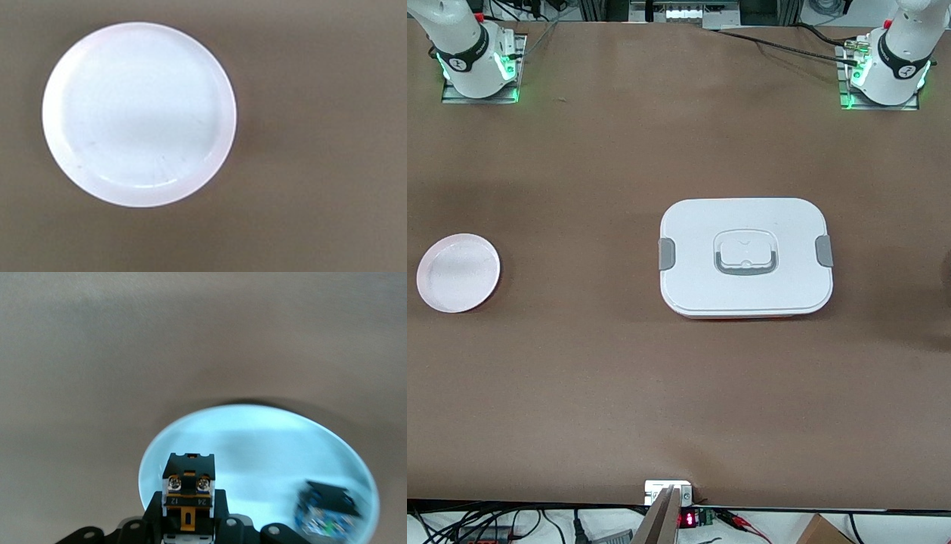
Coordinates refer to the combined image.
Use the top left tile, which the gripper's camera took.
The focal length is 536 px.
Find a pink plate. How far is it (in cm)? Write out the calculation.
Pixel: (139, 112)
Endpoints: (42, 115), (236, 115)
Apparent size = 236 − 42 = 194 px
Physical size ≈ 18.5 cm
Depth = focal length × physical size ÷ apparent size = 536 × 18.5 ÷ 194 = 51.1 cm
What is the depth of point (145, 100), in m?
0.52
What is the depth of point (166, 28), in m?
0.49
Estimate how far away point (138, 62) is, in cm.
51.2
